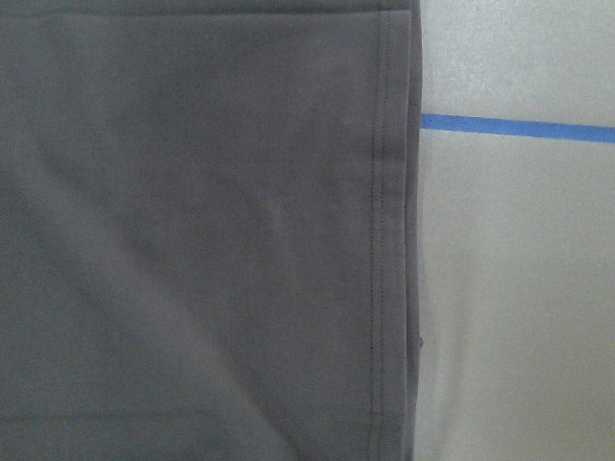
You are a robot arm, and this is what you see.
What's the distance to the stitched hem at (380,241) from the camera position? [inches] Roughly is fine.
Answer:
11 inches
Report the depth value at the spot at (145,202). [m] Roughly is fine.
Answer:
0.29 metres
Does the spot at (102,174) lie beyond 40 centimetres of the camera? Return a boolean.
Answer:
False
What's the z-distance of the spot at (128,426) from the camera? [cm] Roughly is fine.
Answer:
27 centimetres
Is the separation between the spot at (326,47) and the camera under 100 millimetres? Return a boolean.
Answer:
False
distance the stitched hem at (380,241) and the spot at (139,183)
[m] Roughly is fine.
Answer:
0.16 metres
